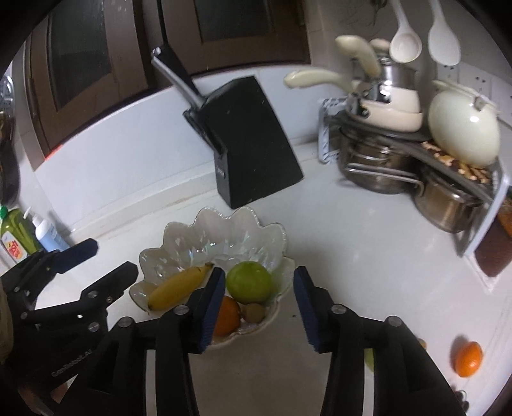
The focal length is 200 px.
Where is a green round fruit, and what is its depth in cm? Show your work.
Location: (248, 282)
Edges: (246, 261), (250, 303)
Span in pixels = √((250 − 246)² + (303 − 261)²) = 42 px
True span ≈ 4.5 cm
Depth = focal length × true span ÷ span in pixels = 200 × 4.5 ÷ 42 = 21.4 cm
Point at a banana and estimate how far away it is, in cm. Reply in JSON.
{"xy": [180, 285], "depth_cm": 22.1}
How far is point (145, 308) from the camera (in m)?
0.180
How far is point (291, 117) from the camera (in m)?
0.419
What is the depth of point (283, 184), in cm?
39.4
